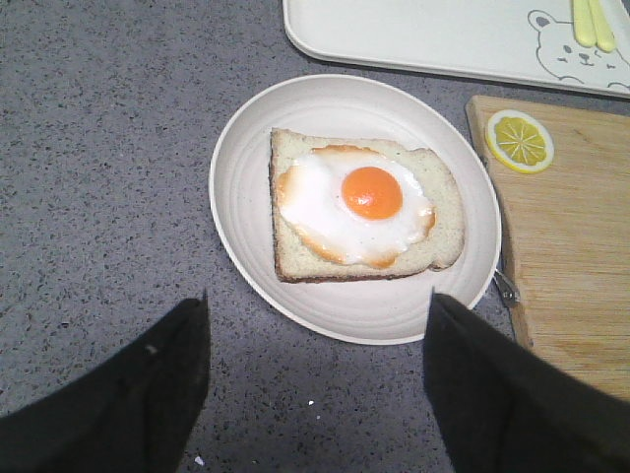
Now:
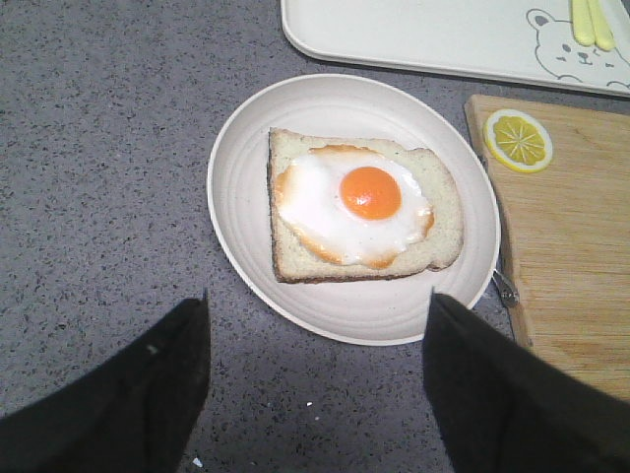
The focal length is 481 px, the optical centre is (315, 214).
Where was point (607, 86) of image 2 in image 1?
[608, 87]
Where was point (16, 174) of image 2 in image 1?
[19, 174]
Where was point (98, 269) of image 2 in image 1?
[101, 268]
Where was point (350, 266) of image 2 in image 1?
[352, 266]
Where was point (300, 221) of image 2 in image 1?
[302, 220]
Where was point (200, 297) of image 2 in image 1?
[200, 296]
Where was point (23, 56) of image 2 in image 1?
[26, 56]
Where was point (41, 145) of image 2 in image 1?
[44, 144]
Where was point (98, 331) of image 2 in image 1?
[101, 330]
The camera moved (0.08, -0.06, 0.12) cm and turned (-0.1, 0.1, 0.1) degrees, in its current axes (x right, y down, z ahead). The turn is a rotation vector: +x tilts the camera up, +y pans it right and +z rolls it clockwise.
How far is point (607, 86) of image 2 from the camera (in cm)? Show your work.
Same point in image 1: (608, 87)
Lens distortion: small
With the camera's turn undone = (608, 87) rotated by (0.1, -0.1, -0.1) degrees = (607, 86)
Parallax in x = 607 − 607 = 0 px, too small to triangulate
Depth ≈ 47.1 cm
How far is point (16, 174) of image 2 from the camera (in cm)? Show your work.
Same point in image 1: (19, 174)
Lens distortion: small
With the camera's turn undone = (19, 174) rotated by (0.1, -0.1, -0.1) degrees = (18, 174)
Parallax in x = 18 − 16 = 2 px, too small to triangulate
Depth ≈ 29.4 cm
